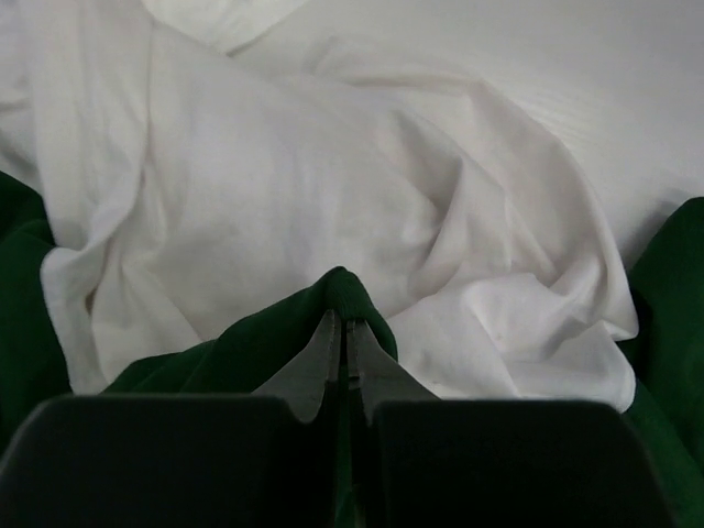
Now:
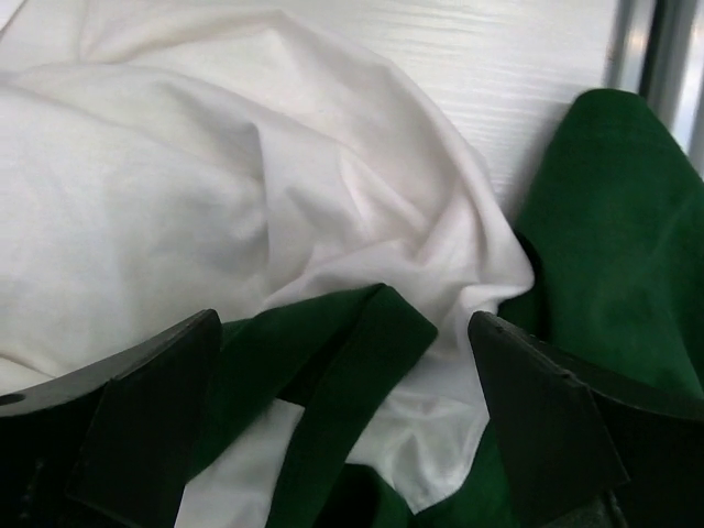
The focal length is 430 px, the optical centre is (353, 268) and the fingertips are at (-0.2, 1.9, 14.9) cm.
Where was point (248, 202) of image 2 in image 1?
[423, 216]
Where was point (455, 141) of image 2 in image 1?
[600, 212]
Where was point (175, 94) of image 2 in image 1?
[401, 120]
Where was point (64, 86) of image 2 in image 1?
[321, 92]
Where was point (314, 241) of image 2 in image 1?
[463, 260]
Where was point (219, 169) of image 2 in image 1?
[410, 184]
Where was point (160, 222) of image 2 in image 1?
[355, 212]
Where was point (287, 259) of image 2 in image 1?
[441, 268]
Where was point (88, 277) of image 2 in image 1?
[285, 239]
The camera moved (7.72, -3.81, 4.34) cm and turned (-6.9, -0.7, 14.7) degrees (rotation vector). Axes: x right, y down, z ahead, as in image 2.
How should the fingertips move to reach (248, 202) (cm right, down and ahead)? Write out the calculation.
Same point in image 1: (423, 216)
Lens distortion: small
Corrected for the turn = (423, 216) rotated by (6.9, 0.7, -14.7) degrees = (408, 145)
Parallax in x = 408 - 248 = 160 px
Pixels from centre = 408 - 353 = 55 px
Depth = (focal length × move right - pixels from centre × move ahead) / parallax = (430 × 7.72 - 55 × 4.34) / 160 = (3319.6 - 238.7) / 160 = 3080.9 / 160 = 19.3 cm
Right of the camera = (x - centre x) × depth / focal length = (248 - 353) × 19.3 / 430 = -4.7 cm
Down from the camera = (y - centre y) × depth / focal length = (202 - 268) × 19.3 / 430 = -3.0 cm
Offset = (right, down, depth) - fingertips = (-4.7, -3.0, 19.3) - (-0.2, 1.9, 14.9) = (-4.5, -4.9, 4.4) cm
Would the fingertips close on that exact spot? no
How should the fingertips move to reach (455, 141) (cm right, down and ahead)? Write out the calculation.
Same point in image 1: (600, 212)
Lens distortion: small
Corrected for the turn = (600, 212) rotated by (6.9, 0.7, -14.7) degrees = (585, 93)
Parallax in x = 585 - 455 = 130 px
Pixels from centre = 585 - 353 = 232 px
Depth = (focal length × move right - pixels from centre × move ahead) / parallax = (430 × 7.72 - 232 × 4.34) / 130 = (3319.6 - 1006.88) / 130 = 2312.72 / 130 = 17.8 cm
Right of the camera = (x - centre x) × depth / focal length = (455 - 353) × 17.8 / 430 = 4.2 cm
Down from the camera = (y - centre y) × depth / focal length = (141 - 268) × 17.8 / 430 = -5.3 cm
Offset = (right, down, depth) - fingertips = (4.2, -5.3, 17.8) - (-0.2, 1.9, 14.9) = (4.4, -7.2, 2.9) cm
Would the fingertips close on that exact spot? no
